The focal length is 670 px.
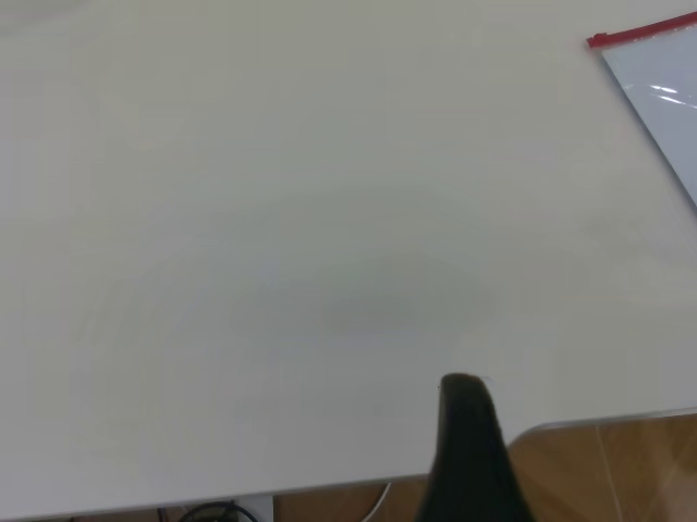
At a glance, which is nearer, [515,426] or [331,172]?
[515,426]

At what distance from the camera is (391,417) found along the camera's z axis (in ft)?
1.48

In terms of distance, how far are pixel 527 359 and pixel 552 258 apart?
0.08 metres

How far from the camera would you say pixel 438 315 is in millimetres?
481

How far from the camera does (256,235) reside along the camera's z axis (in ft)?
1.68

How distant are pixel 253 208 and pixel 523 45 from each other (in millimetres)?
281

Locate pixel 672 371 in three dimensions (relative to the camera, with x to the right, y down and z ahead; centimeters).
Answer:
(21.7, 7.0, 46.1)

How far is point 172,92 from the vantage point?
57.5 centimetres

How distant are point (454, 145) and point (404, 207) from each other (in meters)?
0.07

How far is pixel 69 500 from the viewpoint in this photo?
1.411ft

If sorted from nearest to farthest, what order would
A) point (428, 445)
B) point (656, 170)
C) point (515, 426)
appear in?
point (428, 445) → point (515, 426) → point (656, 170)

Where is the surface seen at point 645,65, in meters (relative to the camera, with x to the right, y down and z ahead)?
(0.248, -0.175, 0.577)

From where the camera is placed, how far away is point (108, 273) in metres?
0.50

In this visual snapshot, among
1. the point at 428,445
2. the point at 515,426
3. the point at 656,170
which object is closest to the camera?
the point at 428,445

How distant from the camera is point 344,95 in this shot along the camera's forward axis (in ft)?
1.87

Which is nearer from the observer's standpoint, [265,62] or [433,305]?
[433,305]

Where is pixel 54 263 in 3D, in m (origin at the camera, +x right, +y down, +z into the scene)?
(-0.226, -0.004, 0.505)

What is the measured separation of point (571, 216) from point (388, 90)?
0.614ft

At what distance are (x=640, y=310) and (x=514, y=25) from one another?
28.3 centimetres

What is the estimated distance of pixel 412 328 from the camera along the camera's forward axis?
0.48 meters

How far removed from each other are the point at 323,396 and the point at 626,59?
15.39 inches

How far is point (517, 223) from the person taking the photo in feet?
1.69

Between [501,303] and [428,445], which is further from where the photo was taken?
[501,303]
